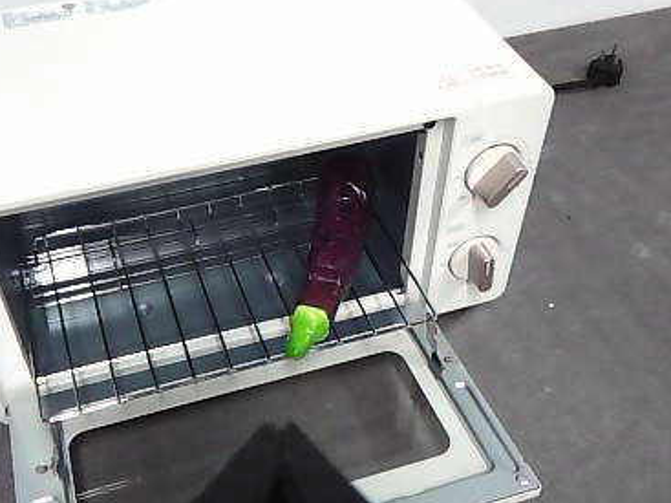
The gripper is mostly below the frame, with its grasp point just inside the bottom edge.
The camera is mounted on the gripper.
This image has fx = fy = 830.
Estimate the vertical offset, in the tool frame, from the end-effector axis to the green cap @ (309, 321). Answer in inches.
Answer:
4.8 down
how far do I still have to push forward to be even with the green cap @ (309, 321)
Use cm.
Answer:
35.0
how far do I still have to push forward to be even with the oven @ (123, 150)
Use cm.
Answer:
33.2
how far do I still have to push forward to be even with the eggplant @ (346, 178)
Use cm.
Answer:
42.7
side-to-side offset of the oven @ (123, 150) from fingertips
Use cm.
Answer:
8.3 left
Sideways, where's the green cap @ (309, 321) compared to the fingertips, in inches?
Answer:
0.7 right
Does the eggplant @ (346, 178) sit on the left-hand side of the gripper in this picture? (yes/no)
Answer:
No.
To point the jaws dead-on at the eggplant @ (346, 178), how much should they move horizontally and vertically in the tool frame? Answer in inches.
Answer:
1.7 right, 2.1 down
